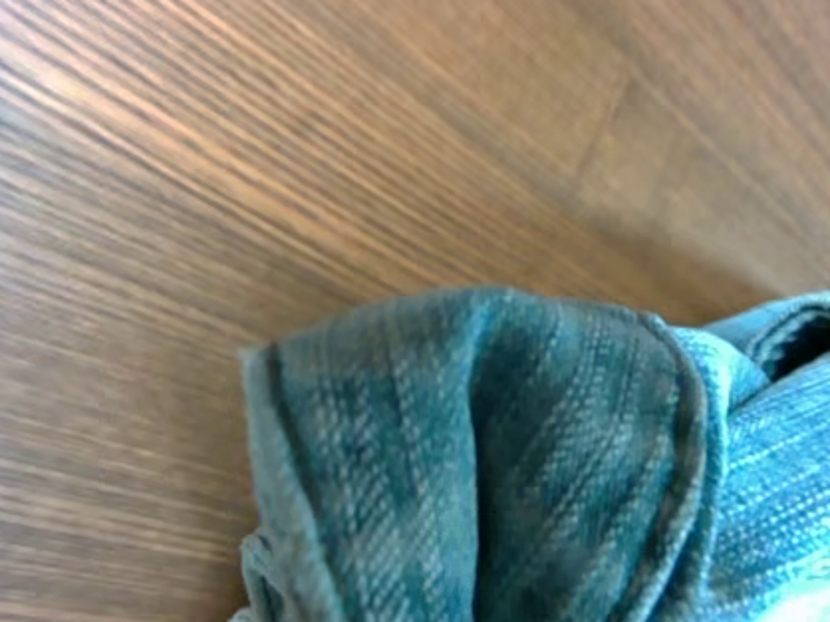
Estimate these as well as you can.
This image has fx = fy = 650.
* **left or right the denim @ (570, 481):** right
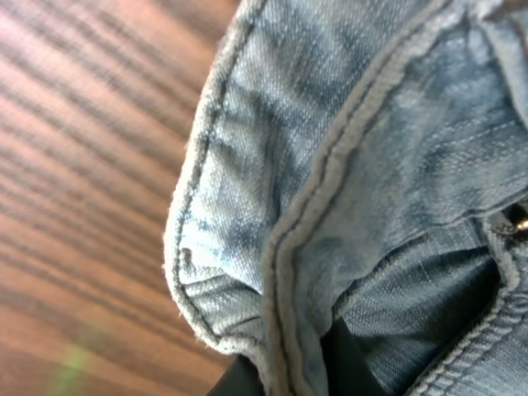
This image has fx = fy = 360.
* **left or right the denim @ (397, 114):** right
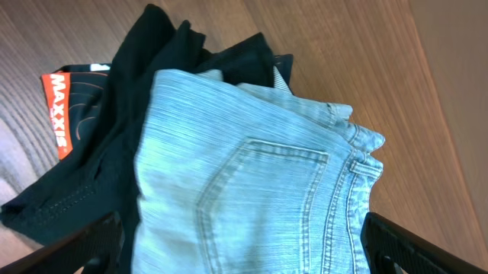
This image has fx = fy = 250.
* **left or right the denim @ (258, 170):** right
